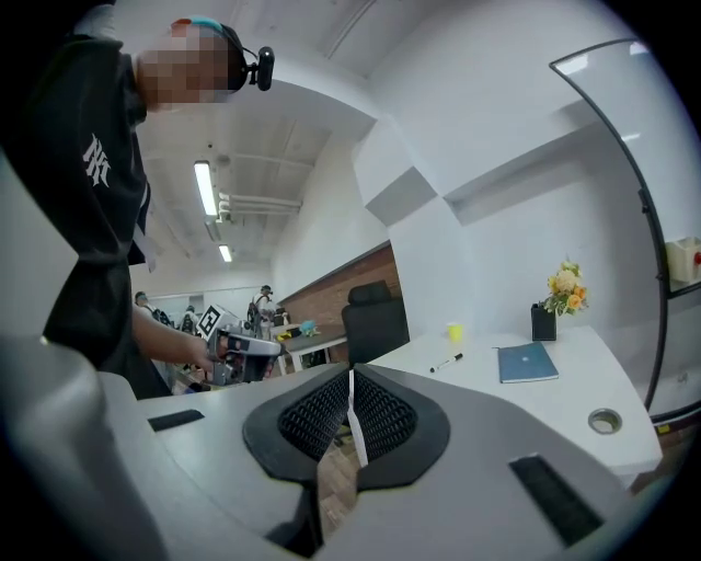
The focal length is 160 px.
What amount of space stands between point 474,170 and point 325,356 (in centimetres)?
270.4

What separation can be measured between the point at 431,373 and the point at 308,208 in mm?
2537

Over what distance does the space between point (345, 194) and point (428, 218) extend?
103.2cm

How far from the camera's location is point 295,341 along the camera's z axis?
1.520 meters

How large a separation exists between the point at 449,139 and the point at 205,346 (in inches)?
50.87

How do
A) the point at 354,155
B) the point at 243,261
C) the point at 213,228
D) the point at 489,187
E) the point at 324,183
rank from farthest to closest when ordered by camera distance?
1. the point at 243,261
2. the point at 213,228
3. the point at 324,183
4. the point at 354,155
5. the point at 489,187

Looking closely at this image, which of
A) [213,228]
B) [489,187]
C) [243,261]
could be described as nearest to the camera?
[489,187]

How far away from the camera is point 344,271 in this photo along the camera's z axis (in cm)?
192.7

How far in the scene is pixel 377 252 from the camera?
4.808ft

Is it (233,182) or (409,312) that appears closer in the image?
(409,312)

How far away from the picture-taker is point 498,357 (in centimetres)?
40.0

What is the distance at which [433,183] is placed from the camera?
759 mm

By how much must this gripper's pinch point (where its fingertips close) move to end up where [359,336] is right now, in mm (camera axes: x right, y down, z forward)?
(63, 368, 1136)

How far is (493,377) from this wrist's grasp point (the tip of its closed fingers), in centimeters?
48.0

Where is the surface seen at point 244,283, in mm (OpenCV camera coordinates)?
(-3379, 20, 4659)

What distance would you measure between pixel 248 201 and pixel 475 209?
283.8cm

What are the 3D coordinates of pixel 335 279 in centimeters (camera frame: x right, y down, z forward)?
(-21.7, -3.4, 211.9)

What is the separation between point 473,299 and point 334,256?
1415 mm

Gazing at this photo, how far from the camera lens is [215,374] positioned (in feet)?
0.789

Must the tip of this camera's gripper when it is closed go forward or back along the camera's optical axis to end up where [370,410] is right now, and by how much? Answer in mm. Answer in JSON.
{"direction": "back", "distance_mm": 22}

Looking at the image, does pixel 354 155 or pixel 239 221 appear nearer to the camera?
pixel 354 155

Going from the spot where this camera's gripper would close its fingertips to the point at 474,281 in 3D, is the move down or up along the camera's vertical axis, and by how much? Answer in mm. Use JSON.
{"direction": "up", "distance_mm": 61}

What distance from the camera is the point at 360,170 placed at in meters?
1.009

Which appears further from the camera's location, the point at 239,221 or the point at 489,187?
the point at 239,221

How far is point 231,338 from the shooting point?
25.9cm

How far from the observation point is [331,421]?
0.264 ft

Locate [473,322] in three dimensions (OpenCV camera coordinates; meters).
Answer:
(0.584, 0.193, 0.682)
